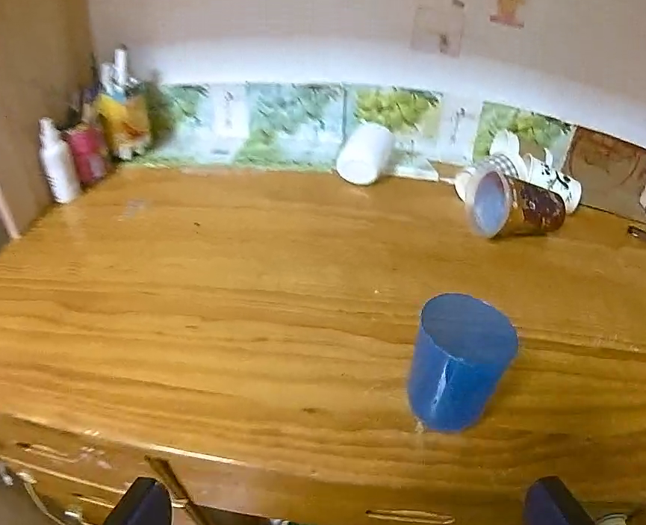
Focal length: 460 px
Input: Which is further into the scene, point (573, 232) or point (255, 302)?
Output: Point (573, 232) is the farther one.
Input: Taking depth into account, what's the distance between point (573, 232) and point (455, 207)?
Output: 0.175 meters
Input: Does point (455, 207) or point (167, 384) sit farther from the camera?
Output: That's point (455, 207).
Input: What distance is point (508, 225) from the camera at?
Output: That's 0.516 meters.
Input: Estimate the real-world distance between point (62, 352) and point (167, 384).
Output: 0.133 meters or so.
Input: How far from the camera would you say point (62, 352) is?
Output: 0.409 meters, roughly.
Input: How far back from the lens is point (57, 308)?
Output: 0.456 meters, roughly.
